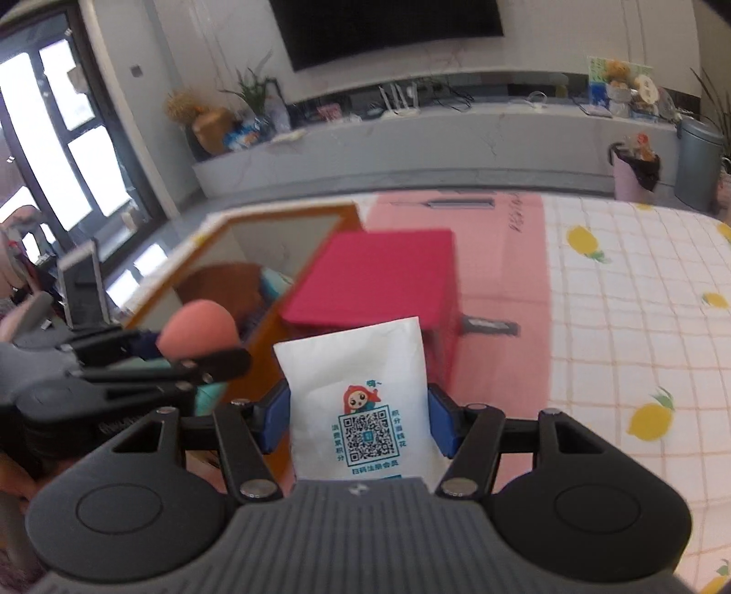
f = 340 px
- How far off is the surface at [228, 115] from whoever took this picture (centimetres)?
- 197.6 centimetres
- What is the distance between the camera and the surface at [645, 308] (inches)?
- 11.6 inches
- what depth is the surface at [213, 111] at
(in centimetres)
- 191.0 centimetres
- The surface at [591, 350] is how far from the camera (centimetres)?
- 28.5 centimetres
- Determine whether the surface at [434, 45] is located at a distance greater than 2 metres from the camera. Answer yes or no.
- no
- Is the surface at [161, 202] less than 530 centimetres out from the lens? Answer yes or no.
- yes
